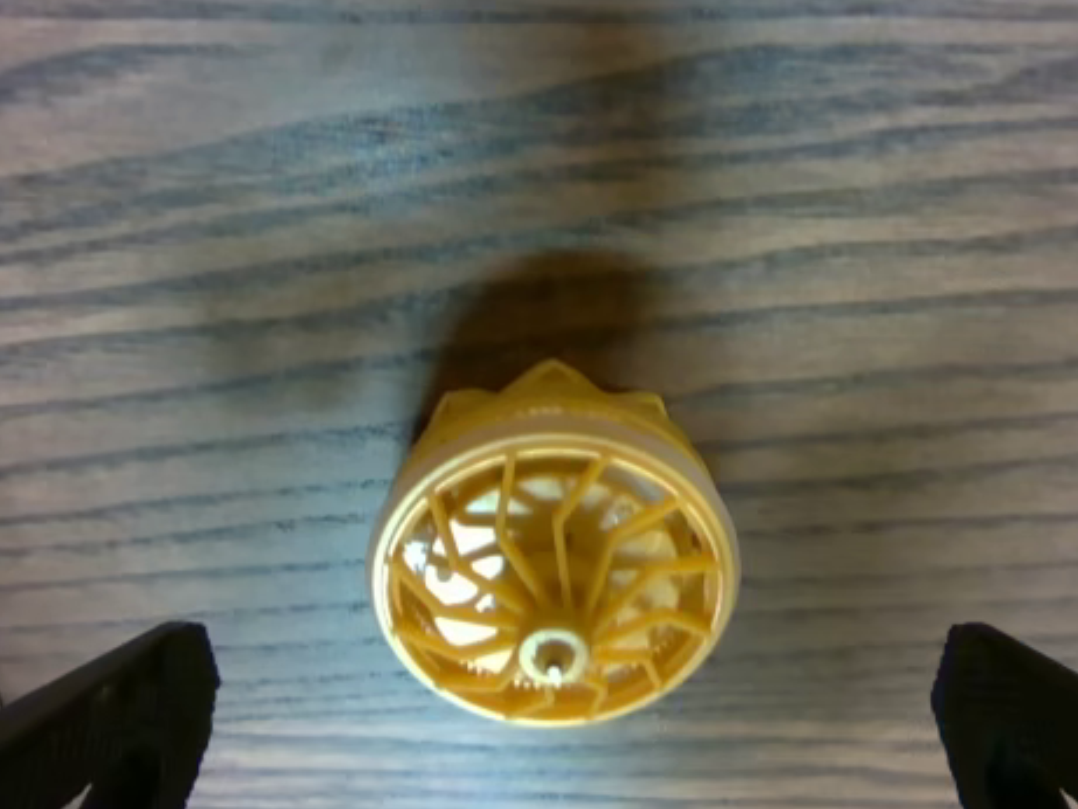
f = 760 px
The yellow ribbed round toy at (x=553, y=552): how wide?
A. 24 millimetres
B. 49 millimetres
B.

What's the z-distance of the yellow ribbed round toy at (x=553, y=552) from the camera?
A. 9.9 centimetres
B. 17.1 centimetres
A.

